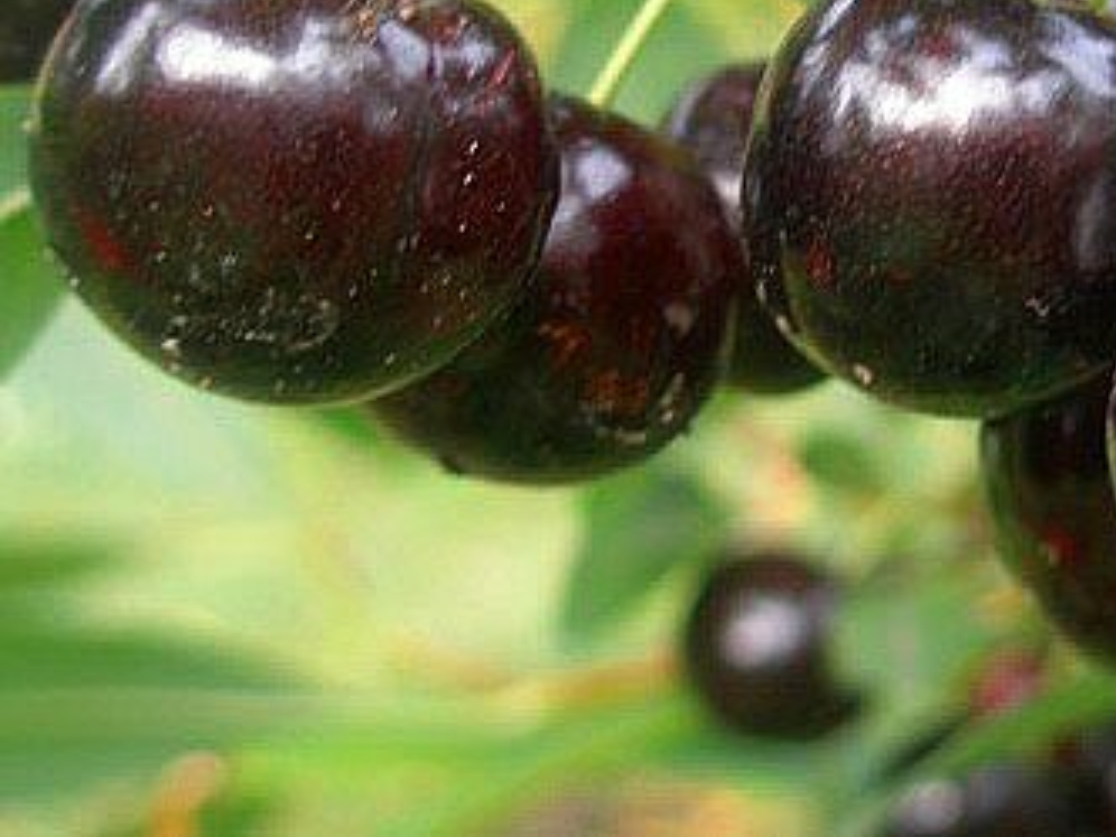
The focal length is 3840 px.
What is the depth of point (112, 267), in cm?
14.1
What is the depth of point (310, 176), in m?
0.14
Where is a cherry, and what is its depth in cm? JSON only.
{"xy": [287, 163], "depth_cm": 13.8}
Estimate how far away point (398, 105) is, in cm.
14.0
